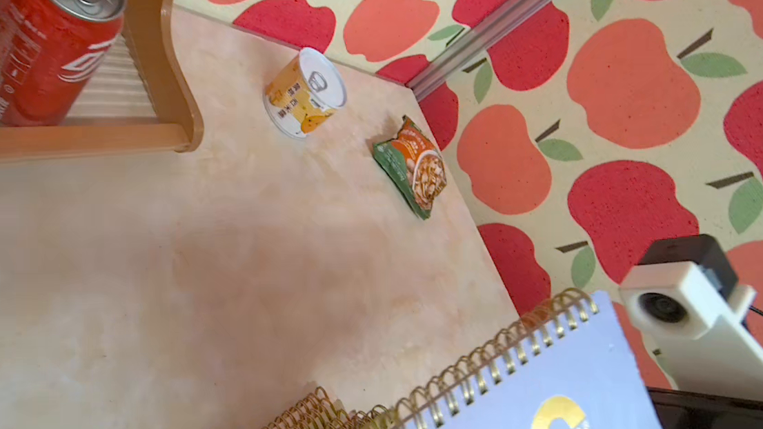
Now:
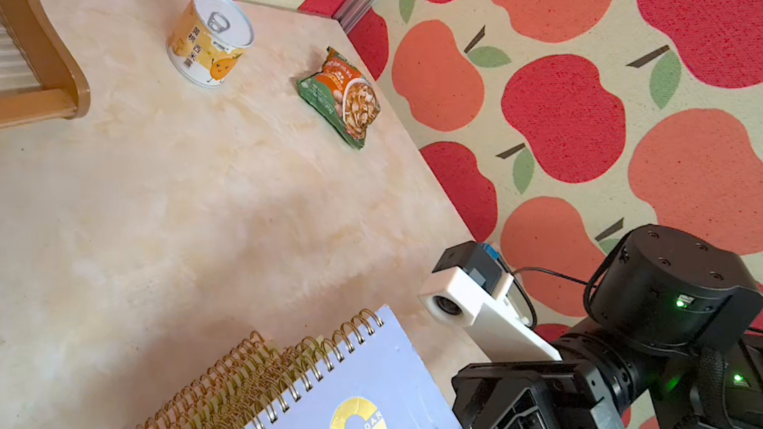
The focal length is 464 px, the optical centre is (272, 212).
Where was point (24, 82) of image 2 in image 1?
[143, 112]
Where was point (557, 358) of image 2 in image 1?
moved
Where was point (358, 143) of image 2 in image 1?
[424, 213]
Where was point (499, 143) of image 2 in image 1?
[561, 236]
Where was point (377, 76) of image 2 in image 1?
[442, 149]
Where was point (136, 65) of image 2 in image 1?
[236, 108]
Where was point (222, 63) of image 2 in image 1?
[314, 119]
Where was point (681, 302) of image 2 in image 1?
moved
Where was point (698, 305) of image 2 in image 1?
moved
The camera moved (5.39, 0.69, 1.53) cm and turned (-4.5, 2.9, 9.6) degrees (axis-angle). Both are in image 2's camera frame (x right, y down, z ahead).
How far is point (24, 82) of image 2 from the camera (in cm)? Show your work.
Same point in image 1: (143, 112)
Lens distortion: small, but non-square pixels can throw off triangulation
Estimated depth ≈ 36.9 cm
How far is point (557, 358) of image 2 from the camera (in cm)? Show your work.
Same point in image 1: it moved, so can't triangulate
Estimated depth ≈ 29.1 cm
